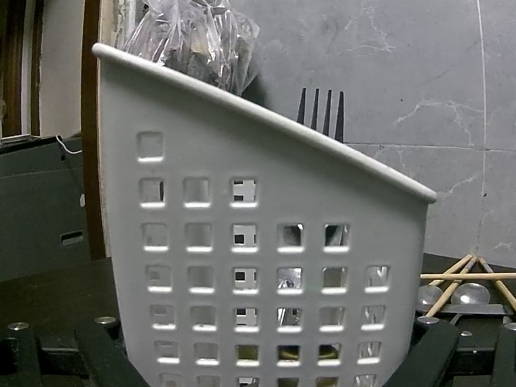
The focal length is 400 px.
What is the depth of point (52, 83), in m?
1.369
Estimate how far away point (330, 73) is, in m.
0.572
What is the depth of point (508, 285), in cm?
37.1
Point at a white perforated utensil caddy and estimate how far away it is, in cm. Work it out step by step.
Location: (267, 249)
Endpoints: (107, 230), (424, 231)
Apparent size = √((424 - 107)² + (231 - 230)²) = 317 px
True size ≈ 7.0 cm
Depth = focal length × true size / apparent size = 400 × 7.0 / 317 = 8.8 cm
